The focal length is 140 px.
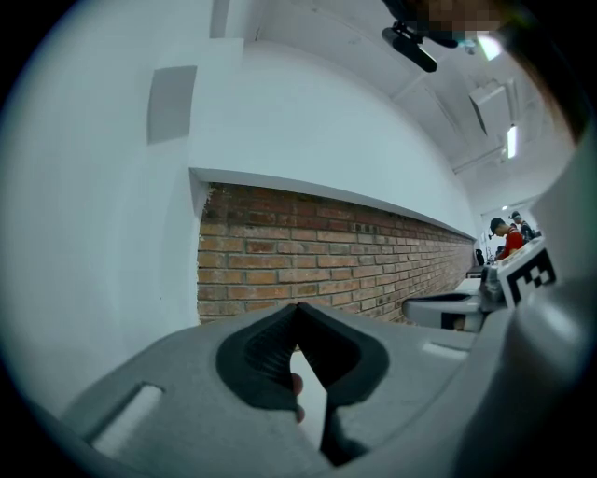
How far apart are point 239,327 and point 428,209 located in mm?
1290

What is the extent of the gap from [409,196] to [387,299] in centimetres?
64.7

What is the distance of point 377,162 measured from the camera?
25.45 inches

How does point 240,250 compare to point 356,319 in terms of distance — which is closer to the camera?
point 356,319

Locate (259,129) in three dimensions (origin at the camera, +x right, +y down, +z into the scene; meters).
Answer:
(-0.140, -0.391, 0.427)

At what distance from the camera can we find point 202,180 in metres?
0.427

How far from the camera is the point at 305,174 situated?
0.469 meters

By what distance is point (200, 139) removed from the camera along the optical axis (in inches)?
13.69

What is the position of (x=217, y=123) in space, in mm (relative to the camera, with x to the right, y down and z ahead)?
(-281, -396, 372)

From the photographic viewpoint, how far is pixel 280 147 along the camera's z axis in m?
0.448

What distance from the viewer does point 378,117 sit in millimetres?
803

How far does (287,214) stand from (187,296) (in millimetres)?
480

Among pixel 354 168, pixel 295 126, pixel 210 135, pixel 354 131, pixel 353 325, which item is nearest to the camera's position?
pixel 353 325

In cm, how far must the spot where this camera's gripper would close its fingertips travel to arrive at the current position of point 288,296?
46.2

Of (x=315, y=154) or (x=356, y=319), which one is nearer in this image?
(x=356, y=319)

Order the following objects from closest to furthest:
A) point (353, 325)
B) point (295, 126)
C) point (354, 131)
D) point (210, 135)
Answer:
point (353, 325), point (210, 135), point (295, 126), point (354, 131)

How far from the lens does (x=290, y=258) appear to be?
0.563 m

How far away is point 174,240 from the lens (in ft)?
1.037

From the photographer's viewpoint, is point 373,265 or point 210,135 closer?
point 210,135

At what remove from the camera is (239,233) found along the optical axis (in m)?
0.509

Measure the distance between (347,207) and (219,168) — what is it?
1.994 ft

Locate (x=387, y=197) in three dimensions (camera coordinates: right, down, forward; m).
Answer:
(0.447, -0.200, 0.626)

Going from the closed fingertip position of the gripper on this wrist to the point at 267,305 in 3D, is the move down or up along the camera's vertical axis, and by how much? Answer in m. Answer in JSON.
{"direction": "down", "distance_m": 0.207}

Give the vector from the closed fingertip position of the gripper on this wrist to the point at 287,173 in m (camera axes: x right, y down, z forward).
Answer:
(-0.044, -0.268, 0.336)

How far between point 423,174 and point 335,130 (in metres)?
0.954

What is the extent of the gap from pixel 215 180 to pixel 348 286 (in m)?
0.717

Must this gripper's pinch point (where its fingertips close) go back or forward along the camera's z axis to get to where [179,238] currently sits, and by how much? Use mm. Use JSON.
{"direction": "forward", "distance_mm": 233}
